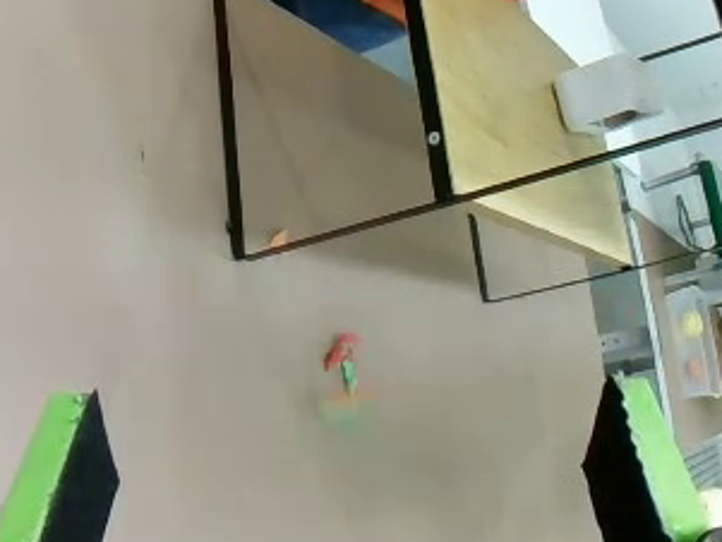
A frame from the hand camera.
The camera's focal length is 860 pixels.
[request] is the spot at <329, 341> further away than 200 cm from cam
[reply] no
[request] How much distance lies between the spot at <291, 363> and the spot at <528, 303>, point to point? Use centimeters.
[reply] 50
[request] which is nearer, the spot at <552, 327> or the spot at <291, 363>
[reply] spot at <291, 363>
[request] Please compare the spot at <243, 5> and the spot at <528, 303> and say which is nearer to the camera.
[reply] spot at <243, 5>
